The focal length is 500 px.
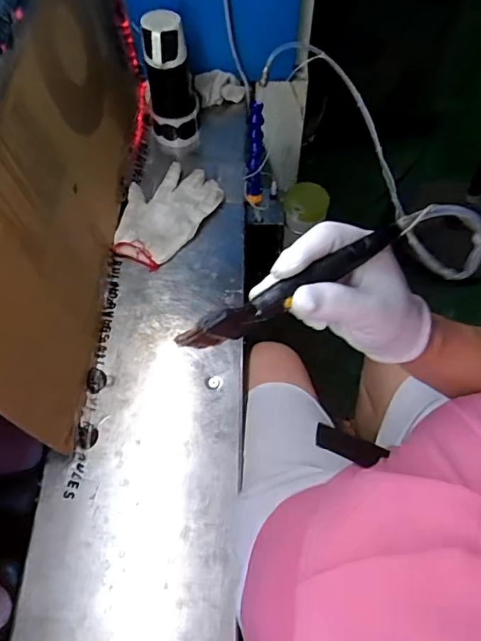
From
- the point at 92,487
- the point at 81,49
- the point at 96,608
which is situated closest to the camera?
the point at 96,608

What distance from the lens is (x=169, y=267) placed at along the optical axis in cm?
75.0

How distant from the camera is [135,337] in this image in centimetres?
68.9

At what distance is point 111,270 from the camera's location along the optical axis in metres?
0.736

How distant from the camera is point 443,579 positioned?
0.744 feet

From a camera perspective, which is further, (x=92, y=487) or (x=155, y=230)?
(x=155, y=230)

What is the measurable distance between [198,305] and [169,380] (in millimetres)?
126

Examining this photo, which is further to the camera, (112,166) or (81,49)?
(112,166)

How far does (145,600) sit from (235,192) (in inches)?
23.28

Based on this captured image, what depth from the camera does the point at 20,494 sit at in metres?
0.659

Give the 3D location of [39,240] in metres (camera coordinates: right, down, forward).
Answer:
(-0.214, -0.085, 0.533)

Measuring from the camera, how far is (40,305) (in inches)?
20.88

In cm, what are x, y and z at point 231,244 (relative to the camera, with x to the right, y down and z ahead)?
(-1.4, -11.6, 76.3)

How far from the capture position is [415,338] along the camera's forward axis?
0.339m

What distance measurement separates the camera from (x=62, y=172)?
58.3 cm

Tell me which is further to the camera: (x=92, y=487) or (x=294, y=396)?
(x=294, y=396)

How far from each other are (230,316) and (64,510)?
419mm

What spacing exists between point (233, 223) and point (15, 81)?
1.215 feet

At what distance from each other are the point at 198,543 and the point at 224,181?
1.795 ft

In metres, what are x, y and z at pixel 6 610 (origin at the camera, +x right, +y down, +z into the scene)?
(-0.259, 0.322, 0.555)

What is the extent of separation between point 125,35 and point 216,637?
0.888 m

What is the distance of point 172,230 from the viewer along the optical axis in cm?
78.1

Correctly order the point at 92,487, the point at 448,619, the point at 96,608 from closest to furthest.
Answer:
1. the point at 448,619
2. the point at 96,608
3. the point at 92,487
